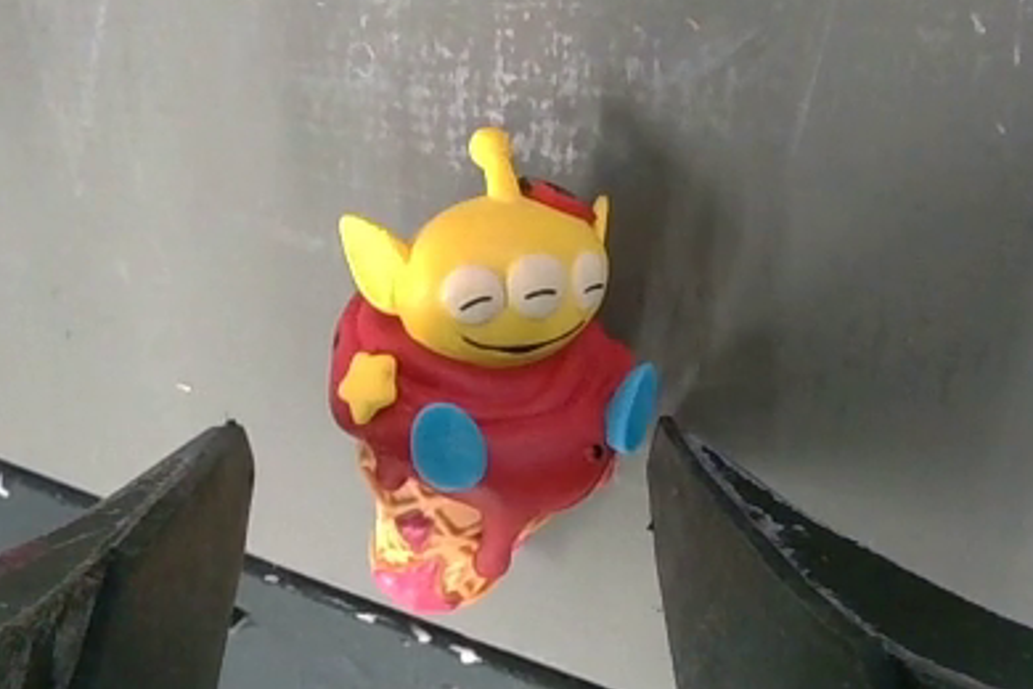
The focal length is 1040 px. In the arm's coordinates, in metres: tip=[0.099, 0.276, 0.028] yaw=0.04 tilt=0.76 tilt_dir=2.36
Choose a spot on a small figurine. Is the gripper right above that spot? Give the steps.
Small figurine: pixel (491, 404)
Spot straight below the gripper: (450, 446)
Error right in the image ≈ 0.015 m
Error up in the image ≈ 0.015 m
Image right, in the arm's axes = (cos(yaw), sin(yaw)) = (cos(0.04), sin(0.04)) = (0.999, 0.040)
Image up, in the arm's axes = (-sin(yaw), cos(yaw)) = (-0.040, 0.999)
Move = error right · image right + error up · image up = 0.015 · (0.999, 0.040) + 0.015 · (-0.040, 0.999) = (0.014, 0.016) m
Goal = tip + move = (0.099, 0.276) + (0.014, 0.016) = (0.113, 0.292) m
Length of the move = √(0.014² + 0.016²) = 0.021 m
Lined up (within 0.02 m)? 0.021 ≥ 0.02, so no
